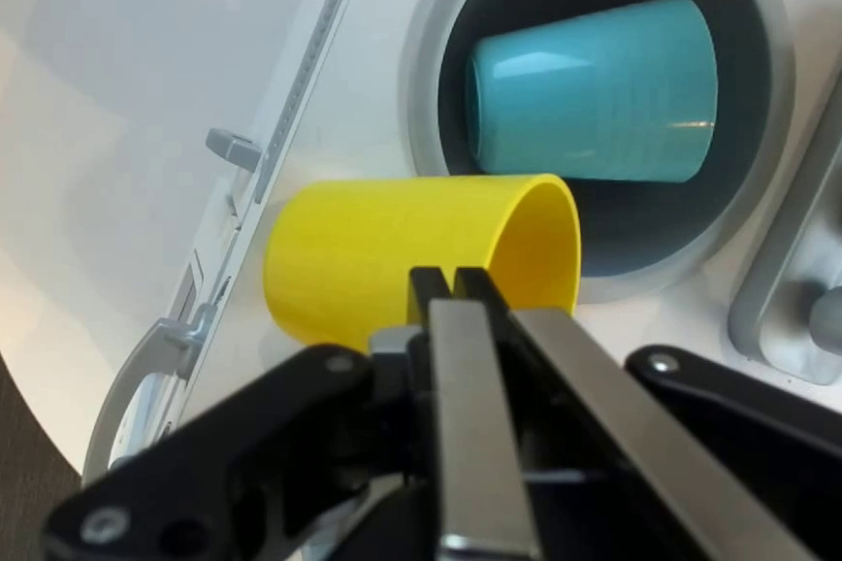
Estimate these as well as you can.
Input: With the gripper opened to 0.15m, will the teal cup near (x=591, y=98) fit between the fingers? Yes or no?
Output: yes
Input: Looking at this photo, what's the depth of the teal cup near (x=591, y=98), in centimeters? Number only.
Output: 27.2
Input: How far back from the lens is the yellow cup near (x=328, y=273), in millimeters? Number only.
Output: 210
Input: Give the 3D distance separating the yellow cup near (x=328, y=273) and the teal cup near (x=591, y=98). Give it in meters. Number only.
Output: 0.134
